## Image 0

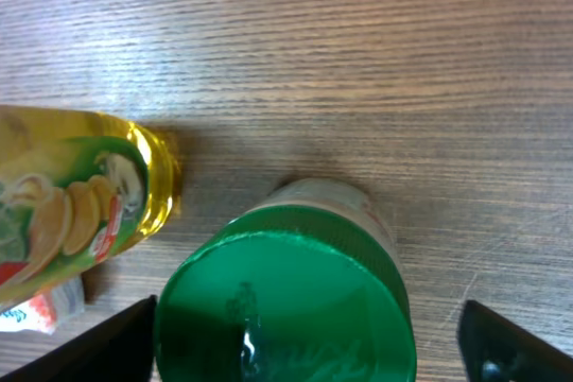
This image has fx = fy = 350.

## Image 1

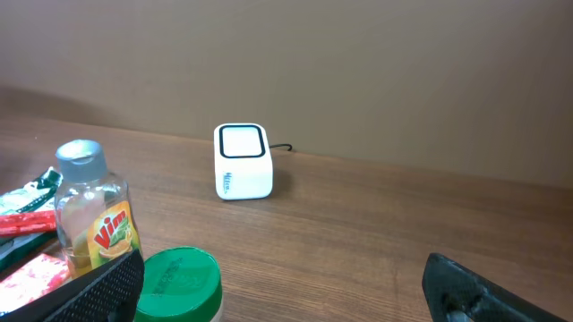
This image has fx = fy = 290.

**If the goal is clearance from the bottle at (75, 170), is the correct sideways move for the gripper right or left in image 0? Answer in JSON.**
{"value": "right"}

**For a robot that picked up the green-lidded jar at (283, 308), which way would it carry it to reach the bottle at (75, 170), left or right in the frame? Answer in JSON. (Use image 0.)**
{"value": "left"}

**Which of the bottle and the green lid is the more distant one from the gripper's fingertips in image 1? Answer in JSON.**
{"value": "bottle"}

